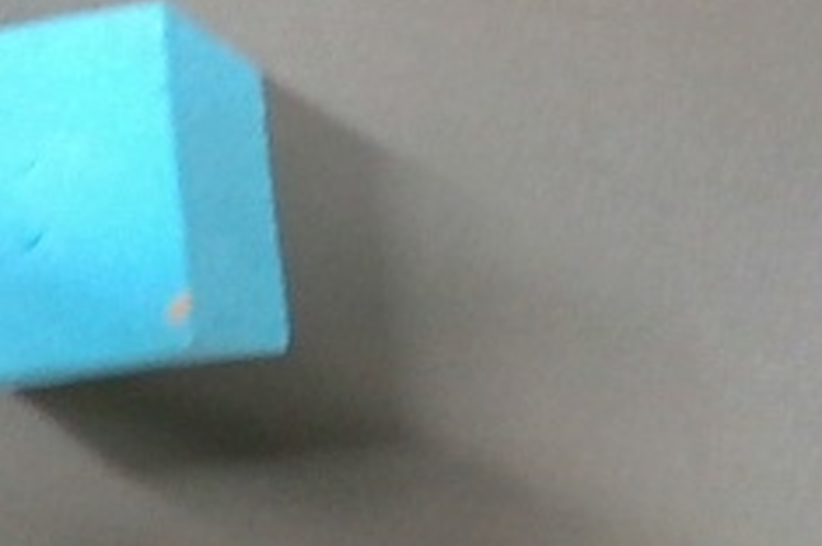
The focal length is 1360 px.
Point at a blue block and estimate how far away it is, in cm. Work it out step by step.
Position in the image: (57, 215)
Endpoints: (30, 27), (68, 378)
Apparent size = √((68 - 30)² + (378 - 27)²) = 353 px
True size ≈ 5.9 cm
Depth = focal length × true size / apparent size = 1360 × 5.9 / 353 = 22.7 cm
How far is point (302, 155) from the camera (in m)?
0.279
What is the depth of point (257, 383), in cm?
27.5
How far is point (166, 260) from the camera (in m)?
0.219
